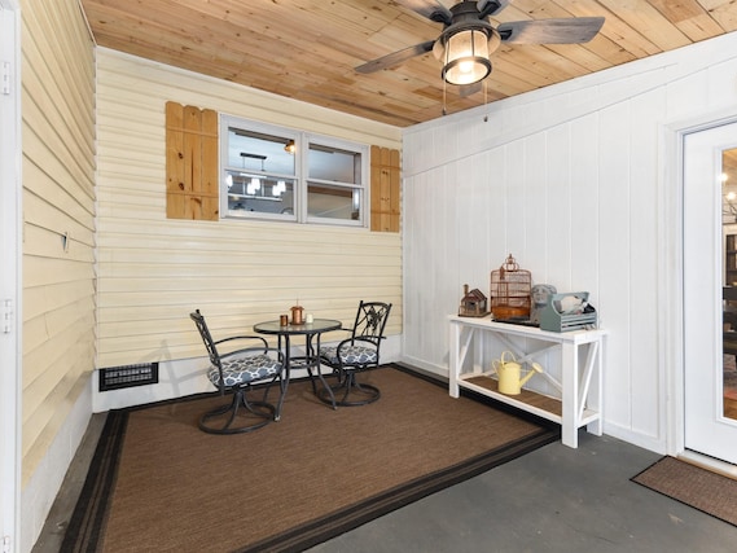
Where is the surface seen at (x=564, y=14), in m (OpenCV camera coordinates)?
(1.21, -1.61, 2.35)

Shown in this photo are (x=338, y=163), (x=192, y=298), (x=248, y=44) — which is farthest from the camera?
(x=338, y=163)

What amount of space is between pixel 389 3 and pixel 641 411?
3254mm

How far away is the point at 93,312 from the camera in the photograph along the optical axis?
10.8ft

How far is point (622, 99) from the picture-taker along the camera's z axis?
2815 mm

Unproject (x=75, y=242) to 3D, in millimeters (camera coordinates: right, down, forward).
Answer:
(-1948, -224, 2619)

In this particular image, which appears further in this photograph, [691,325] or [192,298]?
[192,298]

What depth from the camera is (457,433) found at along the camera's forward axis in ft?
9.64

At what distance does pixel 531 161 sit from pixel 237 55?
106 inches

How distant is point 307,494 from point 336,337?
242cm

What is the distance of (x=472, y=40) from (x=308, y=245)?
279 cm

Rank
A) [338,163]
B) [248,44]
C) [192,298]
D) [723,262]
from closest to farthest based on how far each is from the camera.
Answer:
[723,262]
[248,44]
[192,298]
[338,163]

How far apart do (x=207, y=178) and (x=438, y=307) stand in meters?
2.82

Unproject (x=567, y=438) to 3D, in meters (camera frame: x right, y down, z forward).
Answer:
(1.44, 1.16, 2.74)

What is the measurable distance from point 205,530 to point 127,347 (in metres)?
2.13

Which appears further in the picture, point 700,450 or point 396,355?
point 396,355

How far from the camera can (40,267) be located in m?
1.86

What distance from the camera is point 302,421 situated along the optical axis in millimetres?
3185

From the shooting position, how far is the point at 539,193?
3392 mm

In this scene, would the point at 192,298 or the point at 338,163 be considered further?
the point at 338,163

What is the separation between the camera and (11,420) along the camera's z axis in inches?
58.4

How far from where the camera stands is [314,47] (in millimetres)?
3011

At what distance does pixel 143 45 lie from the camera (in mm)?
3205
